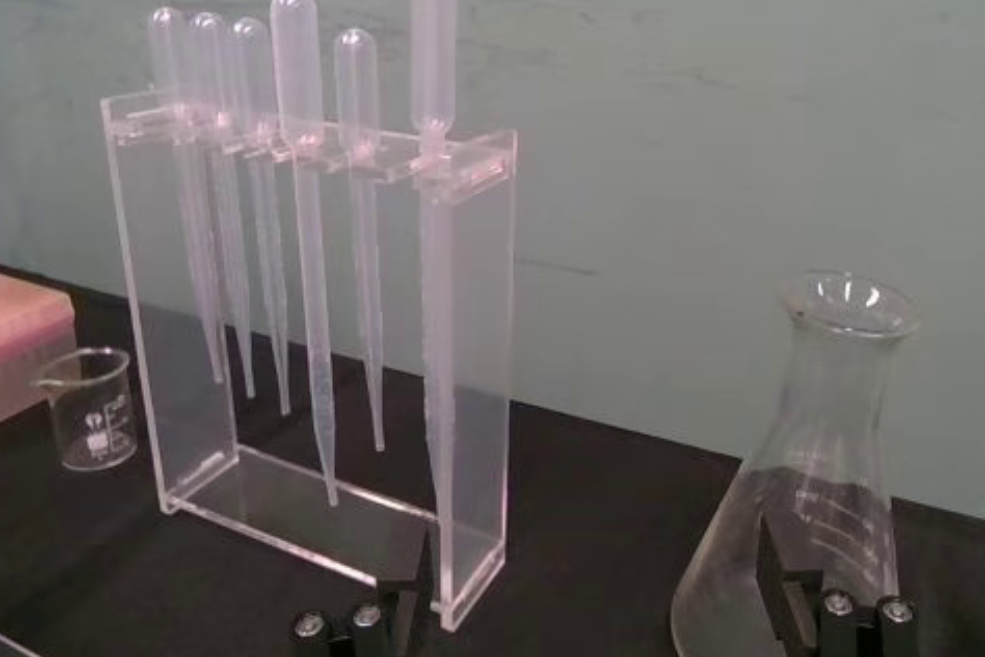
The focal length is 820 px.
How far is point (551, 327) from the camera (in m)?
0.760
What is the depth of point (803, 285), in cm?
26.7
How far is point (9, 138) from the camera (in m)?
0.982
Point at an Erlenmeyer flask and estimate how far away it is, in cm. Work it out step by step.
Position in the image: (813, 468)
Opposite edges: (737, 476), (891, 531)
Apparent size = sqrt((891 - 737)^2 + (531 - 476)^2) = 164 px
Physical size ≈ 5.2 cm
Depth = focal length * physical size / apparent size = 820 * 5.2 / 164 = 26.0 cm
